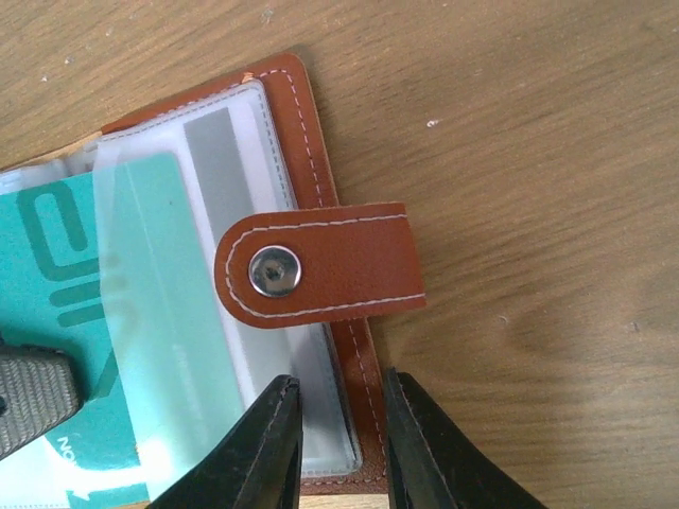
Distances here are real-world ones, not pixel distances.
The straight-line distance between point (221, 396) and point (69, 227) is 0.057 m.
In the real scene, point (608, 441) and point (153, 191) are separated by 0.116 m, point to point.
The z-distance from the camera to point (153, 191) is 0.100 m.
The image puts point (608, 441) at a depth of 0.085 m.
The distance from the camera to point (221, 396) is 0.101 m.
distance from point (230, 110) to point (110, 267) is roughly 0.050 m
